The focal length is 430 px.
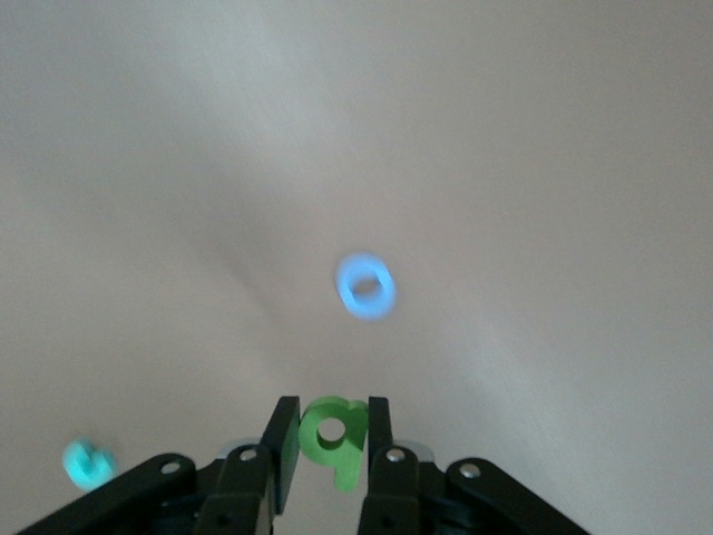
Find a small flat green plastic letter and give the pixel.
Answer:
(335,436)

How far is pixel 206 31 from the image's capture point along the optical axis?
0.791 ft

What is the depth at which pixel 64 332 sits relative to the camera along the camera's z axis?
0.257 metres

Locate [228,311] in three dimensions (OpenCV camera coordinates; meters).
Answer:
(-0.079, 0.024, 0.260)

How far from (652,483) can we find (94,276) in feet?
1.247

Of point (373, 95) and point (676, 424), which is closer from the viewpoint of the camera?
point (373, 95)

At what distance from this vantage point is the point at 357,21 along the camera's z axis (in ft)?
0.800

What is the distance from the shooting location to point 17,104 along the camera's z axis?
241 mm

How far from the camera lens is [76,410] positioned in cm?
26.3

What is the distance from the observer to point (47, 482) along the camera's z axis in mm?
267

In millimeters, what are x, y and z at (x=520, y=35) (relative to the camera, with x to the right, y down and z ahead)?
(93, -138, 249)

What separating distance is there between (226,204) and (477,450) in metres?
0.220

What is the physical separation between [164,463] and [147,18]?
0.239 m

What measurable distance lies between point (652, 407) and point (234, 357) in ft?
0.888

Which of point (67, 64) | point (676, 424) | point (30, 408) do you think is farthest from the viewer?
point (676, 424)

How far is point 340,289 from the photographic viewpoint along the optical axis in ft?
0.856

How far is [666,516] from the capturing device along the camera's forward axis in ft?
0.949

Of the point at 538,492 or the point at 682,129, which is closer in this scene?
the point at 682,129
